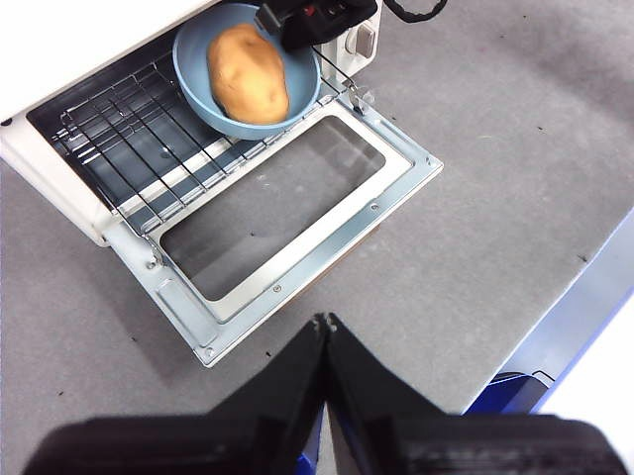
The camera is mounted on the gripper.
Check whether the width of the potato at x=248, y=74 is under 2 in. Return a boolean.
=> false
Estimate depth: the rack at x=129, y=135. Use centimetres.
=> about 48.6 cm
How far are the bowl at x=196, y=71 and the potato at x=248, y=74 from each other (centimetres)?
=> about 6.0 cm
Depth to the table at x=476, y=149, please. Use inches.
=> about 19.8 in
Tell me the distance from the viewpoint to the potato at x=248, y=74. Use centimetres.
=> about 38.9 cm
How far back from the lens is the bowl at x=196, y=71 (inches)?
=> about 16.4 in
